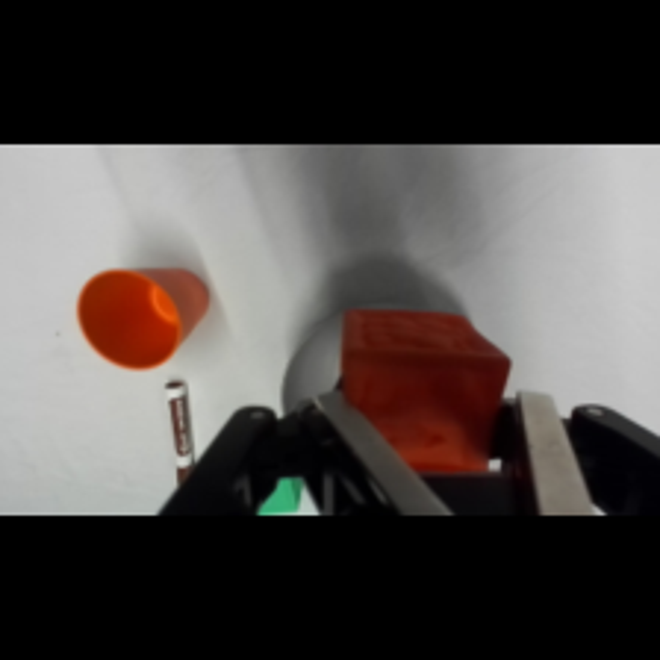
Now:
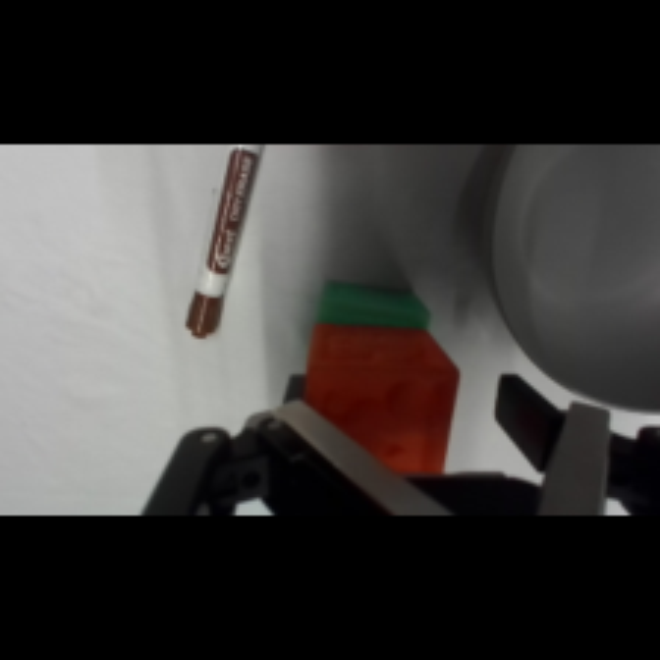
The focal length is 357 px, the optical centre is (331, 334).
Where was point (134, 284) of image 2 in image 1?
[144, 467]
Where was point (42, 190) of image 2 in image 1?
[84, 434]
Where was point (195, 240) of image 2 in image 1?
[168, 438]
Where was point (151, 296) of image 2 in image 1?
[155, 470]
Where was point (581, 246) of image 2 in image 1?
hidden
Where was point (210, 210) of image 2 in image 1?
[170, 422]
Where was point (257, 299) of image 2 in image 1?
hidden
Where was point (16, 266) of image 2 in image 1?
[82, 473]
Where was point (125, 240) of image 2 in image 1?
[132, 447]
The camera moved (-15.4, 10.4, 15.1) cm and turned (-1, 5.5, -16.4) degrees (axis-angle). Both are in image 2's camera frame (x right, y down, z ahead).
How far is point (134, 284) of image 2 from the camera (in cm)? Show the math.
Match in image 1: (144, 467)
Lens distortion: small
Corrected for the turn = (144, 467) rotated by (1, -5.5, 16.4) degrees = (68, 402)
Parallax in y = 402 - 284 = 118 px
Pixels from centre = 402 - 334 = 68 px
Depth = (focal length * move down - pixels from centre * move ahead) / parallax = (357 * 10.4 - 68 * 15.1) / 118 = (3712.8 - 1026.8) / 118 = 2686 / 118 = 22.8 cm
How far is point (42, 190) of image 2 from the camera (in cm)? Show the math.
Match in image 1: (84, 434)
Lens distortion: small
Corrected for the turn = (84, 434) rotated by (1, -5.5, 16.4) degrees = (11, 351)
Parallax in y = 351 - 190 = 161 px
Pixels from centre = 351 - 334 = 17 px
Depth = (focal length * move down - pixels from centre * move ahead) / parallax = (357 * 10.4 - 17 * 15.1) / 161 = (3712.8 - 256.7) / 161 = 3456.1 / 161 = 21.5 cm
